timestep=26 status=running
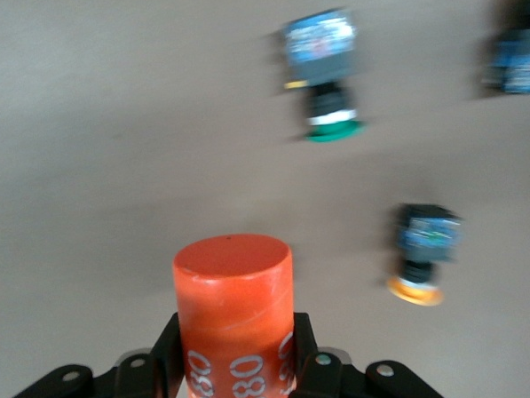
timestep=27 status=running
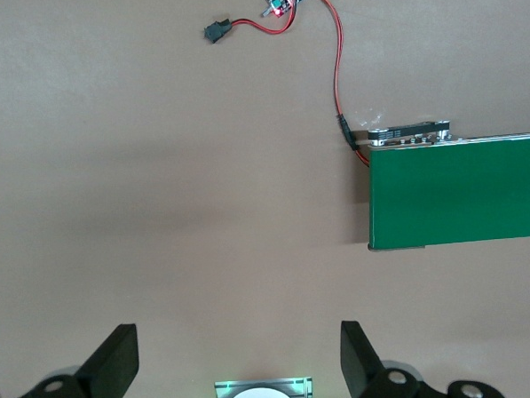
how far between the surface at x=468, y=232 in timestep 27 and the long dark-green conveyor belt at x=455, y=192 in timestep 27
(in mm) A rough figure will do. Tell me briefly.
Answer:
Estimated: 68mm.
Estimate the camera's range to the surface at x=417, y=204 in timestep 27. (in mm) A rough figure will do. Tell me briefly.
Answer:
Close to 492mm.
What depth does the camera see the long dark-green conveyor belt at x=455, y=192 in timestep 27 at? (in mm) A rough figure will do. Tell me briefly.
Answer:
Depth: 486mm.
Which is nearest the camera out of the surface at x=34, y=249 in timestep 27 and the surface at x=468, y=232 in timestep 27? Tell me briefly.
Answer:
The surface at x=468, y=232 in timestep 27 is closest.
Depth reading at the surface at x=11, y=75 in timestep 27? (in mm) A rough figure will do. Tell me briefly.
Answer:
497mm or so.
